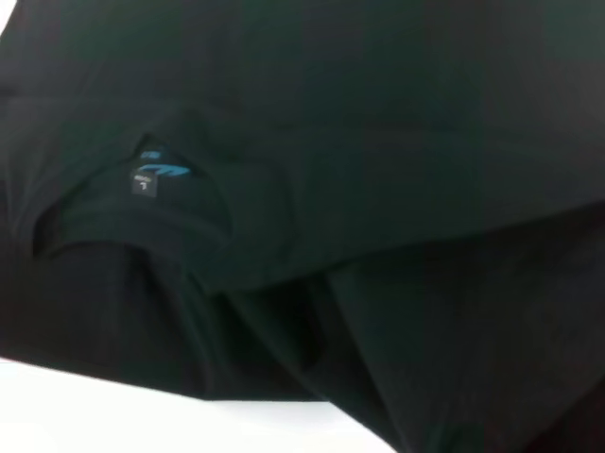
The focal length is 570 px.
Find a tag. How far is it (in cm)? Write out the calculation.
Location: (144, 179)
Edges: (143, 195), (145, 172)
Apparent size = sqrt((145 - 143)^2 + (195 - 172)^2) = 23 px
Actual size: about 1.5 cm
Distance from the camera = focal length * actual size / apparent size = 570 * 1.5 / 23 = 37.2 cm
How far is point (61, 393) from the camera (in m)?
0.313
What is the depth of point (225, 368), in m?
0.280
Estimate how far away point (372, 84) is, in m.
0.325
